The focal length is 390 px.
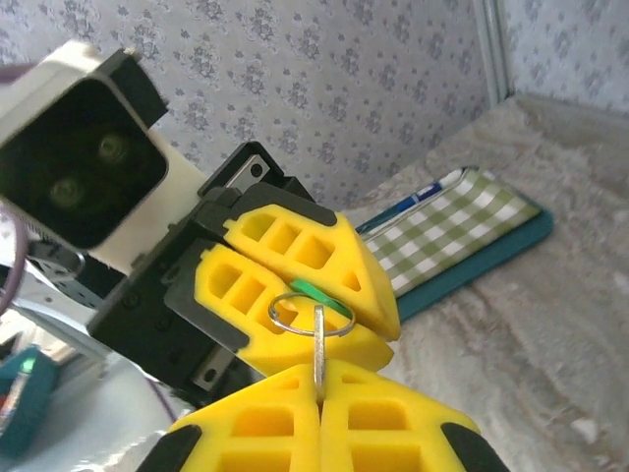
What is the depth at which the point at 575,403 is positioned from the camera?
15.00 inches

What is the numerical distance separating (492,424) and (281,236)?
1.281 feet

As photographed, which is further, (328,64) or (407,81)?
(407,81)

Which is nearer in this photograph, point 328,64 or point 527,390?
point 527,390

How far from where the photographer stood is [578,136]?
0.637 metres

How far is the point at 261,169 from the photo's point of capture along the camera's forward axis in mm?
173

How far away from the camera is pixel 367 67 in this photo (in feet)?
2.366

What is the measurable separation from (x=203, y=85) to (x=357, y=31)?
0.289 m

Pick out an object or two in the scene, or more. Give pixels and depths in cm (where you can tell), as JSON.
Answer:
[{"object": "silver keyring", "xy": [301, 332]}, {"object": "keys", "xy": [311, 291], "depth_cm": 11.0}, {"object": "silver key", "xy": [318, 350]}]

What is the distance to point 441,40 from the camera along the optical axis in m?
0.751

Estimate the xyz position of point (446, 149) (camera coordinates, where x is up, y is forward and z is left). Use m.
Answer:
(0.174, 0.771, -0.264)

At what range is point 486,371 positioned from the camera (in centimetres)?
44.0

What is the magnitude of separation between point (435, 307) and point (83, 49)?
1.647 ft

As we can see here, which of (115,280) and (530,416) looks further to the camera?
(530,416)

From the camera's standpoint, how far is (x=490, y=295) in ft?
1.654

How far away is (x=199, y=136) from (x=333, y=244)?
61.4cm

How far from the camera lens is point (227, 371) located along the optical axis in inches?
6.54

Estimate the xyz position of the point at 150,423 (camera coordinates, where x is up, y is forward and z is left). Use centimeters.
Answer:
(-29.7, 60.5, 26.2)
